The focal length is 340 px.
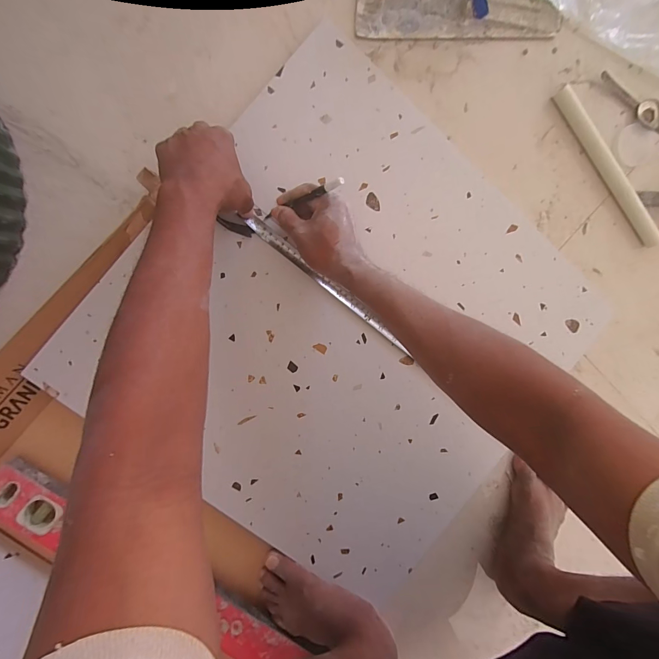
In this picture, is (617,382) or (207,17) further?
(617,382)

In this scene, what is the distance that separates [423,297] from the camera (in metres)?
0.342

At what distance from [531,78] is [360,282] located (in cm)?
41.8

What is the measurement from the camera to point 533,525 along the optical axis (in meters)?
0.500

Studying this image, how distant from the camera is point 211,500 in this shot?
465 millimetres

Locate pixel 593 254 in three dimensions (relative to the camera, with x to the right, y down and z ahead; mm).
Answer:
(408, -116, 525)

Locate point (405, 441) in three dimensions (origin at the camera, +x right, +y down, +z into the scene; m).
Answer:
(0.111, 0.164, 0.500)

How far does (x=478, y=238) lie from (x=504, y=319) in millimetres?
126

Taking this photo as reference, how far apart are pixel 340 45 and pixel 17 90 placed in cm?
40.0

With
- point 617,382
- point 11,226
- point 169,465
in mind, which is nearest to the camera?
point 169,465

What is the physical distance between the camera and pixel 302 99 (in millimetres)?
441

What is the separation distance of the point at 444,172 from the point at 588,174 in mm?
232

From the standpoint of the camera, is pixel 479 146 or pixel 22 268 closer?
pixel 22 268

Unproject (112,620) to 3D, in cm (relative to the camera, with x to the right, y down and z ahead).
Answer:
(-9.8, 13.1, 15.3)

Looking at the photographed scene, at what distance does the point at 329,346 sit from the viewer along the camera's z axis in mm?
474

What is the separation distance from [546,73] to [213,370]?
2.062ft

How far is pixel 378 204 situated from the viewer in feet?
1.528

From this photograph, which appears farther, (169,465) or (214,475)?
(214,475)

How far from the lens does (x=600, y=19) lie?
1.622ft

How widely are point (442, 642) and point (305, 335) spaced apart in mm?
546

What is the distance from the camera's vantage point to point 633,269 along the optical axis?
53.9 centimetres

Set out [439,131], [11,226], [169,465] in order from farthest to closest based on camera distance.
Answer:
[439,131]
[11,226]
[169,465]

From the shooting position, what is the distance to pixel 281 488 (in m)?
0.481
